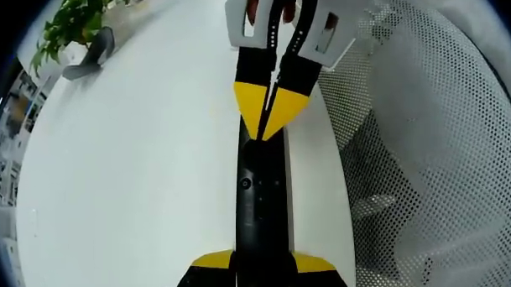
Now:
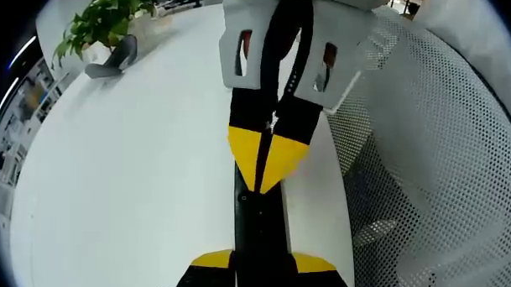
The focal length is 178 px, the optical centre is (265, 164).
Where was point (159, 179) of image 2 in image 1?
[151, 180]
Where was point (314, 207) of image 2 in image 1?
[313, 198]
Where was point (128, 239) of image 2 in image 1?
[131, 247]
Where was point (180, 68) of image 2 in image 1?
[161, 53]
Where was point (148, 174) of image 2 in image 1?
[139, 177]
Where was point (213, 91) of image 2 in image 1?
[197, 75]
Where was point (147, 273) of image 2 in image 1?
[154, 278]
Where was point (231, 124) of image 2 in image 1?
moved
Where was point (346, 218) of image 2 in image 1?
[346, 207]
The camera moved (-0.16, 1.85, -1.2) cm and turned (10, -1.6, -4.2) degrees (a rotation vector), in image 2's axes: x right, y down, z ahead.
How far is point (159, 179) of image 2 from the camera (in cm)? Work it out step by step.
Match in image 1: (151, 180)
Lens distortion: too large to triangulate
Estimated depth ≈ 15.9 cm
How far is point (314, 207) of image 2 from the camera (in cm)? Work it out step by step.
Match in image 1: (313, 198)
Lens distortion: small
With the camera's turn undone = (313, 198) rotated by (-10, 1.6, 4.2) degrees = (317, 236)
Shift in y = 236 − 207 = 29 px
Pixels from centre = 236 − 164 = 72 px
Depth = (focal length × move down − pixels from centre × move ahead) ÷ shift = (178 × 1.85 − 72 × (-1.2)) ÷ 29 = (329.3 − (-86.4)) ÷ 29 = 415.7 ÷ 29 = 14.3 cm
